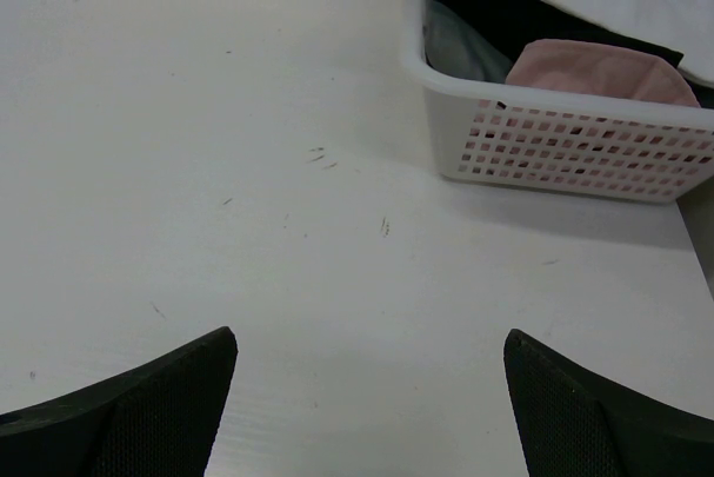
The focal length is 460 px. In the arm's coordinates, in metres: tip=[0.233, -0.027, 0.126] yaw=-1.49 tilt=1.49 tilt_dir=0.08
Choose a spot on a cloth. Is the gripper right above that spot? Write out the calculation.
Cloth: pixel (581, 67)
Spot straight below the gripper: (364, 446)
Offset right in the picture ≈ 0.122 m
Offset up in the picture ≈ 0.192 m
Picture right, in the arm's axes = (cos(yaw), sin(yaw)) = (cos(-1.49), sin(-1.49)) = (0.081, -0.997)
Picture up, in the arm's axes = (-sin(yaw), cos(yaw)) = (0.997, 0.081)
Move = offset right · picture right + offset up · picture up = 0.122 · (0.081, -0.997) + 0.192 · (0.997, 0.081) = (0.201, -0.106) m
Goal = tip + move = (0.233, -0.027) + (0.201, -0.106) = (0.434, -0.133) m
Length of the move = √(0.201² + (-0.106)²) = 0.227 m
Lined up (within 0.02 m)? 0.227 ≥ 0.02, so no
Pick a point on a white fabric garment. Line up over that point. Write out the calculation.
White fabric garment: pixel (709, 30)
Spot straight below the gripper: (364, 446)
Offset right in the picture ≈ 0.221 m
Offset up in the picture ≈ 0.244 m
Picture right, in the arm's axes = (cos(yaw), sin(yaw)) = (cos(-1.49), sin(-1.49)) = (0.081, -0.997)
Picture up, in the arm's axes = (-sin(yaw), cos(yaw)) = (0.997, 0.081)
Move = offset right · picture right + offset up · picture up = 0.221 · (0.081, -0.997) + 0.244 · (0.997, 0.081) = (0.261, -0.201) m
Goal = tip + move = (0.233, -0.027) + (0.261, -0.201) = (0.494, -0.228) m
Length of the move = √(0.261² + (-0.201)²) = 0.329 m
Lined up already (within 0.02 m)? 0.329 ≥ 0.02, so no
